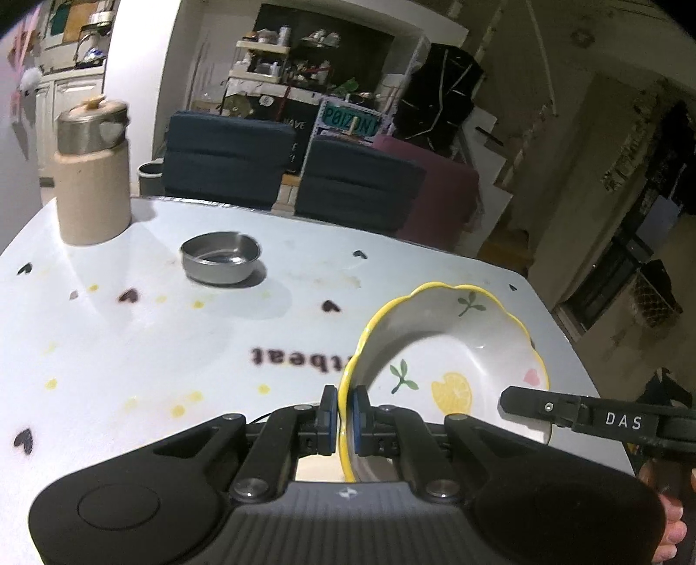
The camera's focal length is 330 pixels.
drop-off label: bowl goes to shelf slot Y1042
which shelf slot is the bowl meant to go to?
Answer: the bowl is meant to go to shelf slot Y1042.
Could you check if point (440, 244) is closer to the camera than 2 metres?
Answer: Nope
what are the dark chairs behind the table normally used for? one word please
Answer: sitting
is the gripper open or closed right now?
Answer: closed on a bowl's rim
Please tell me the depth of the white table located at (131, 348) as seen from the camera. Measure in meters.
Answer: It's 0.330 metres away.
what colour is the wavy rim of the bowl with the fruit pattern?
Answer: yellow
Depth reading at point (566, 279) (meters)?
Answer: 2.474 metres.
Note to self: check how much farther point (238, 286) is from the camera than point (332, 472). Measure in meters.
Answer: The gap is 0.153 metres.
